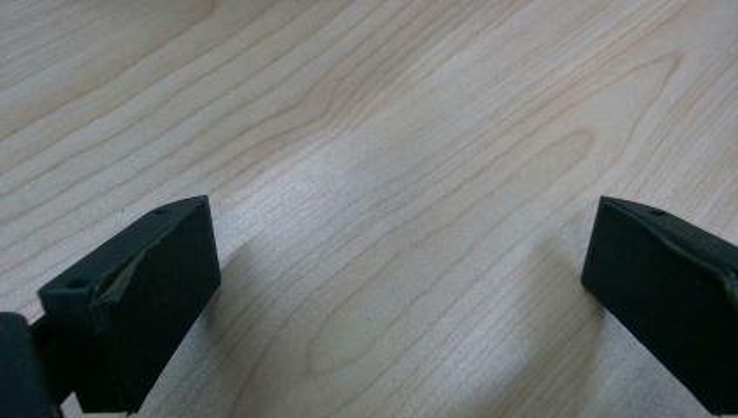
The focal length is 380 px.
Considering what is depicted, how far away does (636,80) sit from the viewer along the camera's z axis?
0.158 meters

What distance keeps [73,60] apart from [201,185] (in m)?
0.088

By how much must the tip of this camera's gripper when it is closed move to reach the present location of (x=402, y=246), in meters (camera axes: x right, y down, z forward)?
(0.002, 0.005, 0.015)

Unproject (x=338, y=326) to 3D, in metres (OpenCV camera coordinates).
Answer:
(-0.010, 0.036, 0.117)

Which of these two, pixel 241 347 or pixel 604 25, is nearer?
pixel 241 347

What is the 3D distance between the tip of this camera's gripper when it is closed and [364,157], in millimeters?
42

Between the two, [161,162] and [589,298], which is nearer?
[589,298]

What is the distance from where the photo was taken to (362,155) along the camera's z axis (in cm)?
14.4

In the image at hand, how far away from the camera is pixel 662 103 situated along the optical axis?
153 mm

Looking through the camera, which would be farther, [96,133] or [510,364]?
[96,133]

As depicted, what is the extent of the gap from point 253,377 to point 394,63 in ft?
0.430

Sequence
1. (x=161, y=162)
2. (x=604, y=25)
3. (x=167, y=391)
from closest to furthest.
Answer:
(x=167, y=391), (x=161, y=162), (x=604, y=25)

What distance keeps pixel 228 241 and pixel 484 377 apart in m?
0.091

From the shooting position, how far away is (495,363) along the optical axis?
0.368ft

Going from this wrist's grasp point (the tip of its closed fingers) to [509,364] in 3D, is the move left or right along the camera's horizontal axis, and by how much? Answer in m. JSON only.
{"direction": "right", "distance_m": 0.032}

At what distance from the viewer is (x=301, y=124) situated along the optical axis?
149 mm

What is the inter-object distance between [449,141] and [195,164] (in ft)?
0.314

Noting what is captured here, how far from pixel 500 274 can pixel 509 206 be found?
0.025 metres

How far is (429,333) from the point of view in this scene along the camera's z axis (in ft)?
0.380

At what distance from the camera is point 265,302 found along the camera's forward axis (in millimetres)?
120

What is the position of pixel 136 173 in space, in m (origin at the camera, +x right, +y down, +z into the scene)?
(-0.085, -0.013, 0.137)

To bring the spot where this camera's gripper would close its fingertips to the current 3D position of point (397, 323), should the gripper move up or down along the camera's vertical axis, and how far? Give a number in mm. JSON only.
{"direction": "down", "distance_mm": 28}

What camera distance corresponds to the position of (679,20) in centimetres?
17.3

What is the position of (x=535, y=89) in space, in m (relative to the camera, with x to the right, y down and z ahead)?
(0.068, -0.049, 0.155)

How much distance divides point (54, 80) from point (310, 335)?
14.9 cm

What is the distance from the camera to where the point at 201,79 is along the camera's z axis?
0.514 feet

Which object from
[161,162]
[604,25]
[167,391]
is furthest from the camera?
[604,25]
